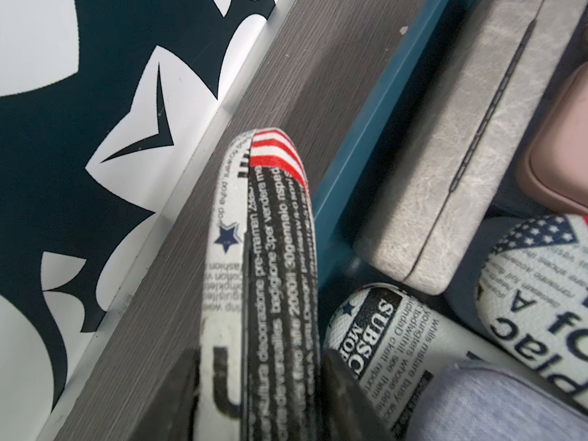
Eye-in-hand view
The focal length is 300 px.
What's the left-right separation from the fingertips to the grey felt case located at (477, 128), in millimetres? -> 91 millimetres to the right
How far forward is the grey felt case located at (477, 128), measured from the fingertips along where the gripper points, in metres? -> 0.060 metres
